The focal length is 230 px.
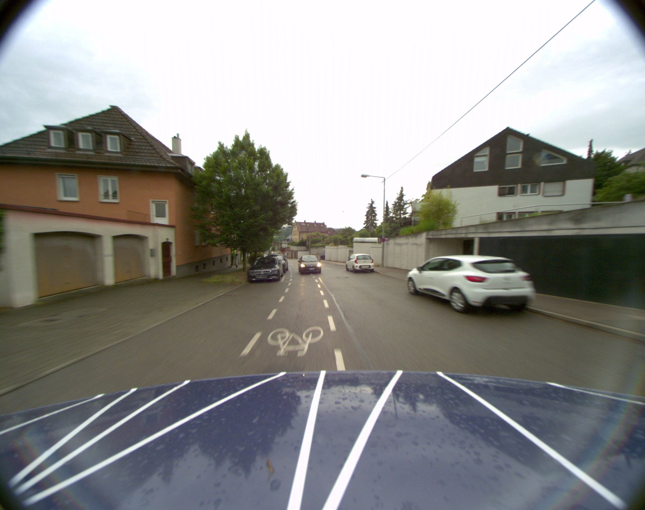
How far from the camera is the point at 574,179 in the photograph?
19379 millimetres

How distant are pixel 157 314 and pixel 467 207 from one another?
25485 mm

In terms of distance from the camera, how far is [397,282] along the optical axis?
12872 mm

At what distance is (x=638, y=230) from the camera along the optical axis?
553 centimetres

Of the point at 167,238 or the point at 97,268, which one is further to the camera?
the point at 167,238

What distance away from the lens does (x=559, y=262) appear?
731cm

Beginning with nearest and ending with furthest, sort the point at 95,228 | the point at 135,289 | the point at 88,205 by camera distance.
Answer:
the point at 95,228 → the point at 135,289 → the point at 88,205

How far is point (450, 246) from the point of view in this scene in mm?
14918

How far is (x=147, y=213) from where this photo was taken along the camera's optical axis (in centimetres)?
1346

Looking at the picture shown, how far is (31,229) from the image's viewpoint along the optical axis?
661cm

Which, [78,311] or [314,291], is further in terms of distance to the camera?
[314,291]

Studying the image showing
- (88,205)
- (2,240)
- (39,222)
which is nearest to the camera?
(2,240)

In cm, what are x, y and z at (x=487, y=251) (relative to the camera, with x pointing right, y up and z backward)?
(736, 27, -1019)

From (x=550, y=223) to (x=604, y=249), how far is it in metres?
1.64

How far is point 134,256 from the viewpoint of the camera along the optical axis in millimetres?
11161

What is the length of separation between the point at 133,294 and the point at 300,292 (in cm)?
664

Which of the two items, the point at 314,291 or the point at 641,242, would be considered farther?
the point at 314,291

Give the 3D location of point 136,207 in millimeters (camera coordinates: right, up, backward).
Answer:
(-11056, 2930, -13358)

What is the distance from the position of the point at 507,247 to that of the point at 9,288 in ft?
53.5

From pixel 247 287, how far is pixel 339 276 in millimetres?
6970

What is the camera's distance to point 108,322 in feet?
19.4

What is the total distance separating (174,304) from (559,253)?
12.8 m

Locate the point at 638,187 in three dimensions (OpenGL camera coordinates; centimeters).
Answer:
(2383, 533, -1716)
